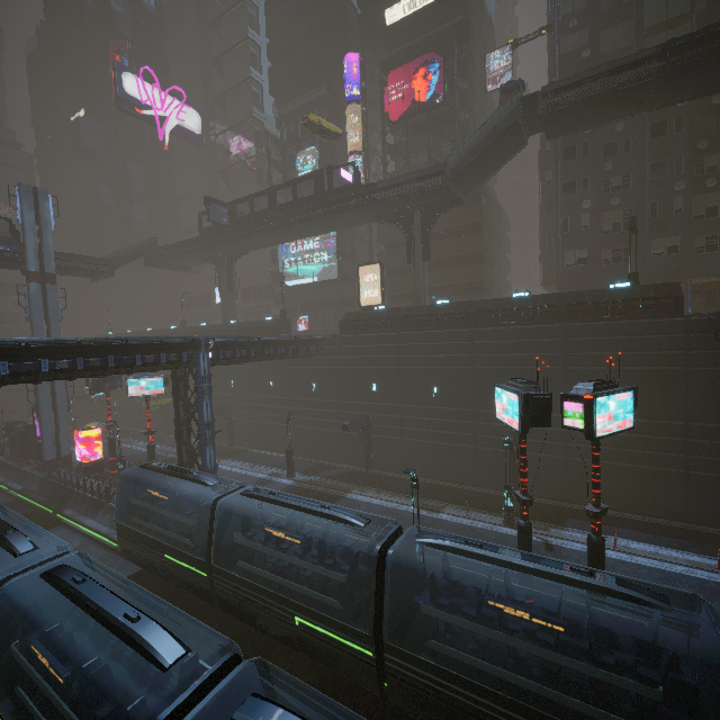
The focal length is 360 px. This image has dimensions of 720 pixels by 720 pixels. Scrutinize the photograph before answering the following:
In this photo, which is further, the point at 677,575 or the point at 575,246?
the point at 575,246

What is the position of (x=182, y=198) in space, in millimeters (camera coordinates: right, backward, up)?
(-33284, -67625, 30326)

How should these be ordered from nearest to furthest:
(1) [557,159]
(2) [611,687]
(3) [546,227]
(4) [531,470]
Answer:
(2) [611,687]
(4) [531,470]
(1) [557,159]
(3) [546,227]

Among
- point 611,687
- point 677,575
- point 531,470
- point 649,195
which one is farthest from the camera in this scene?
point 649,195

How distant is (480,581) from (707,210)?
33.9 m

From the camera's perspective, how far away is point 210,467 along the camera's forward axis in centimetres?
2338

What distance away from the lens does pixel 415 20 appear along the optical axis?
3844 cm

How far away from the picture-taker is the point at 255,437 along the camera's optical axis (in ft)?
130

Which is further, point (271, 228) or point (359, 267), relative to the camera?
point (271, 228)

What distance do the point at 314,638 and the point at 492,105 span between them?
5810 centimetres

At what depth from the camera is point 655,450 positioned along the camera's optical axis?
852 inches

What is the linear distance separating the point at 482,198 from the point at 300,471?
32.8 meters

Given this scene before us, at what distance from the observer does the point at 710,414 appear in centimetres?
2025

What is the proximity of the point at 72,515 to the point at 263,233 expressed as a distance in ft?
96.9

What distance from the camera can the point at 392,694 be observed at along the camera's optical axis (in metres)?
11.4

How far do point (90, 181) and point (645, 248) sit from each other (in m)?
99.1

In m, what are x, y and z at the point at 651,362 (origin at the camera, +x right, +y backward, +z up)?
(17.25, -21.27, -0.17)

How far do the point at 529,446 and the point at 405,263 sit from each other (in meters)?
23.6

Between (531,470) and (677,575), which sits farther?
(531,470)

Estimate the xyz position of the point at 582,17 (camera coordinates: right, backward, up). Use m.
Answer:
(18.41, -29.83, 28.38)

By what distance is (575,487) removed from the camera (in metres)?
24.0

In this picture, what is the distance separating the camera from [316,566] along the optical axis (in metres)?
12.8

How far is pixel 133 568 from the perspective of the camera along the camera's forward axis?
67.8 feet
